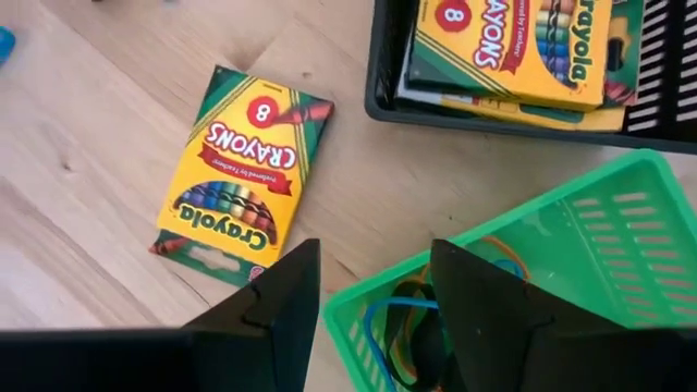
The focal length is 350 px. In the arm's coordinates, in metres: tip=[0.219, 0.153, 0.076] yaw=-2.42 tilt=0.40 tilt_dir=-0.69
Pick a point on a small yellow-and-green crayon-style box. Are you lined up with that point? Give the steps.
Small yellow-and-green crayon-style box: at (241, 174)
Where the gripper would land: (376, 232)
Gap right in the image ≈ -0.074 m
Gap up in the image ≈ 0.031 m
Image right, in the arm's axes = (cos(yaw), sin(yaw)) = (cos(-2.42), sin(-2.42)) = (-0.751, -0.661)
Image up, in the arm's axes = (-sin(yaw), cos(yaw)) = (0.661, -0.751)
Move = gap right × image right + gap up × image up = -0.074 × (-0.751, -0.661) + 0.031 × (0.661, -0.751) = (0.076, 0.026) m
New position = tip + move = (0.219, 0.153) + (0.076, 0.026) = (0.295, 0.179) m
Length of the move = √(0.076² + 0.026²) = 0.080 m
Lined up (within 0.02 m)? 0.080 ≥ 0.02, so no
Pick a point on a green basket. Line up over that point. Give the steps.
Green basket: at (601, 237)
Where the gripper would land: (376, 232)
Gap right in the image ≈ 0.118 m
Gap up in the image ≈ -0.002 m
Image right, in the arm's axes = (cos(yaw), sin(yaw)) = (cos(-2.42), sin(-2.42)) = (-0.751, -0.661)
Image up, in the arm's axes = (-sin(yaw), cos(yaw)) = (0.661, -0.751)
Move = gap right × image right + gap up × image up = 0.118 × (-0.751, -0.661) + (-0.002) × (0.661, -0.751) = (-0.090, -0.076) m
New position = tip + move = (0.219, 0.153) + (-0.090, -0.076) = (0.129, 0.077) m
Length of the move = √((-0.090)² + (-0.076)²) = 0.118 m
Already lined up (within 0.02 m)? 0.118 ≥ 0.02, so no
